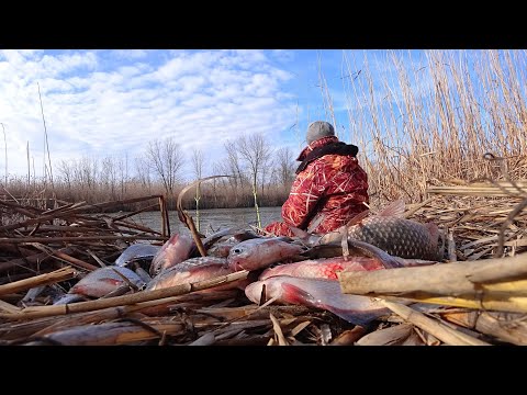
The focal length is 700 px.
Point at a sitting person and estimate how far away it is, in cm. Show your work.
Location: (324, 185)
Opposite edges: (306, 229), (340, 142)
Size in the image = √((340 − 306)² + (229 − 142)²) = 93 px
True size ≈ 58.0 cm
Depth = focal length × true size ÷ size in the image = 700 × 58.0 ÷ 93 = 436.6 cm
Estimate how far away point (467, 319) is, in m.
2.097
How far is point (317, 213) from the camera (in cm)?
431.2
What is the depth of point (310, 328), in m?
2.242
